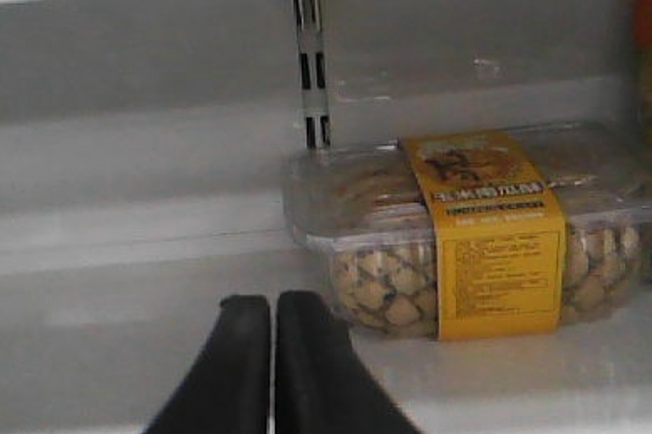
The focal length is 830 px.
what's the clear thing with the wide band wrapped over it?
It's a clear plastic container of what look like baked snacks.
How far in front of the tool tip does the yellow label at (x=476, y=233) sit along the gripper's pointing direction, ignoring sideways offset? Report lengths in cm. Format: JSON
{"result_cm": 31.9}
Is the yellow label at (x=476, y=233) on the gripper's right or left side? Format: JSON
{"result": "right"}
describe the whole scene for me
A dark two-fingered gripper points into a mostly empty white shelf. On the right sits a clear plastic box of golden-brown patterned snacks with a yellow-orange printed band around it. A slotted metal strip runs down the back panel, and a bit of something orange and green shows at the right edge.
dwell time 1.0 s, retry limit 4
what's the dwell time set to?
1.0 s
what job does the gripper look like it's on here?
It looks like it's handling packaged goods on a shelf, either picking or placing them.
